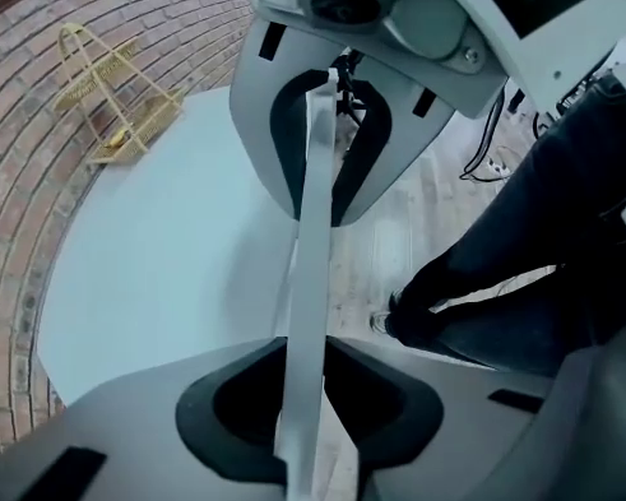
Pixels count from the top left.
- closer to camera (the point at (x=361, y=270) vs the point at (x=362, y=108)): the point at (x=361, y=270)
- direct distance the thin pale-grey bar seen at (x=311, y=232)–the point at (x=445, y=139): 175.4 centimeters
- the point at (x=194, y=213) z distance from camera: 23.2 centimeters
